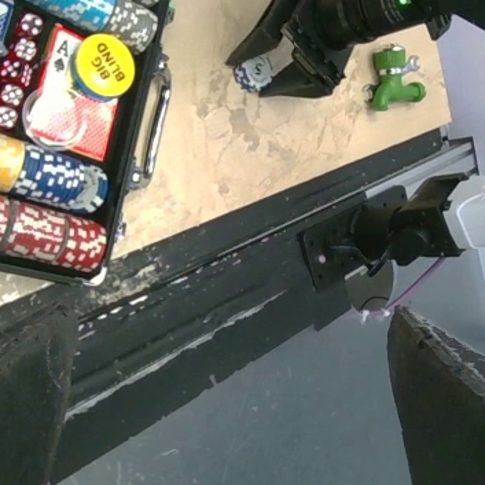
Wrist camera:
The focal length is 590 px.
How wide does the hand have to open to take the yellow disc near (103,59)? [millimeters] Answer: approx. 48 millimeters
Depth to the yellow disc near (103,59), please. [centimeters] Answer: approx. 46.9 centimeters
